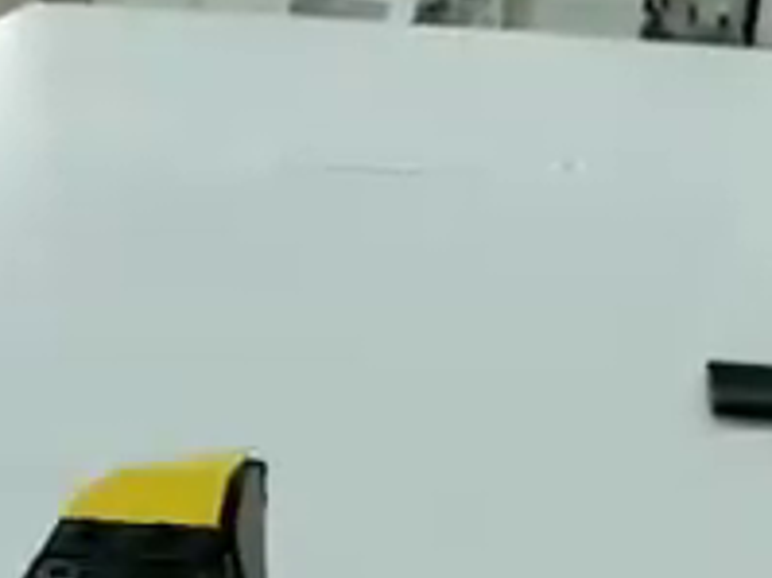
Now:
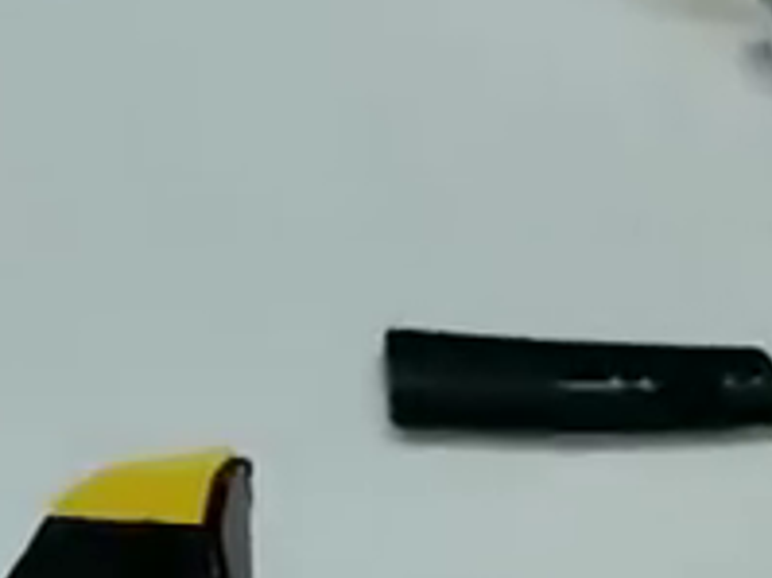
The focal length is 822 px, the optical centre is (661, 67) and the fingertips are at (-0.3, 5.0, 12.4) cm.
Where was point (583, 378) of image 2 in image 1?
out of view
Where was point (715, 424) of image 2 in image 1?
out of view
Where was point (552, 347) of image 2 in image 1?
out of view
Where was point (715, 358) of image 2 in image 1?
out of view
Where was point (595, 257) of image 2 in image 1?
out of view
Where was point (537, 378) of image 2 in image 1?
out of view
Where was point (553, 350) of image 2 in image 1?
out of view
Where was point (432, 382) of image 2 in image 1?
[741, 393]
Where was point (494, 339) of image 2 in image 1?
out of view
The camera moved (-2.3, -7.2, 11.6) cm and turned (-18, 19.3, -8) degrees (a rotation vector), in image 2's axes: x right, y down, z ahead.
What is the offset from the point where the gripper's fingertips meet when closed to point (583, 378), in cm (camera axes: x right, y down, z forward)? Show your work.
In image 1: out of view, so can't triangulate
Depth: about 26.2 cm
Right of the camera: about -2.6 cm
Down from the camera: about 10.4 cm
Offset = (right, down, depth) - fingertips = (-2.6, 10.4, 26.2) - (-0.3, 5.0, 12.4) = (-2.3, 5.4, 13.8) cm
Would the fingertips close on that exact spot? no
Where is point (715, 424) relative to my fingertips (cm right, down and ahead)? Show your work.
In image 1: out of view, so can't triangulate
Depth: about 27.7 cm
Right of the camera: about 2.0 cm
Down from the camera: about 12.9 cm
Offset = (right, down, depth) - fingertips = (2.0, 12.9, 27.7) - (-0.3, 5.0, 12.4) = (2.3, 7.9, 15.3) cm
Would the fingertips close on that exact spot? no
